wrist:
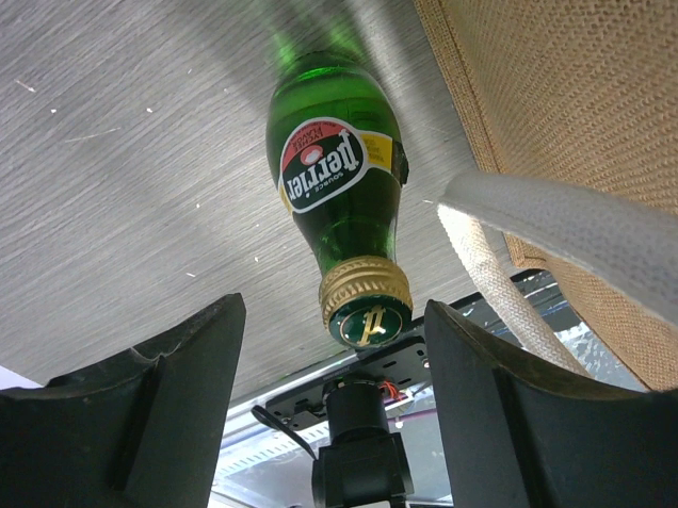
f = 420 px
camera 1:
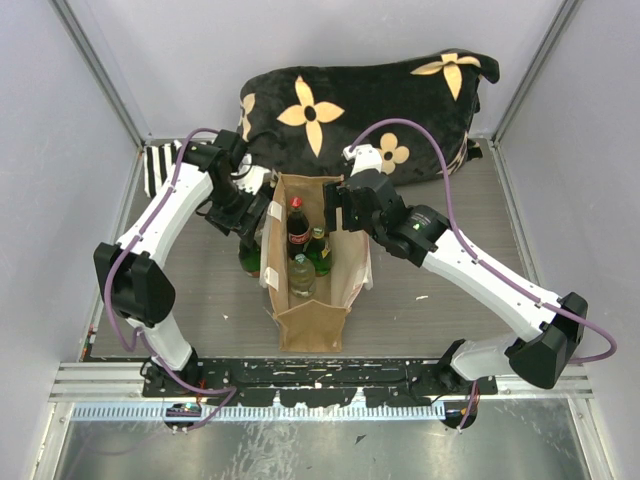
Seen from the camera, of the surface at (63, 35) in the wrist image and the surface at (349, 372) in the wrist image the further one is the surface at (349, 372) in the wrist image.
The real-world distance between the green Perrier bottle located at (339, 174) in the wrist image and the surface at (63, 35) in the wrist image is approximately 19.0 cm.
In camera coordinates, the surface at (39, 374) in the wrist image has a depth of 40.3 cm.
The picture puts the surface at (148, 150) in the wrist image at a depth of 27.3 cm.
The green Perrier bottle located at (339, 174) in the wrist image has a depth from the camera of 15.3 cm.
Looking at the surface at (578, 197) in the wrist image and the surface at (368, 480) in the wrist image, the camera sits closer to the surface at (578, 197) in the wrist image.
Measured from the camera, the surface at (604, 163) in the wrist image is 15.2 cm away.
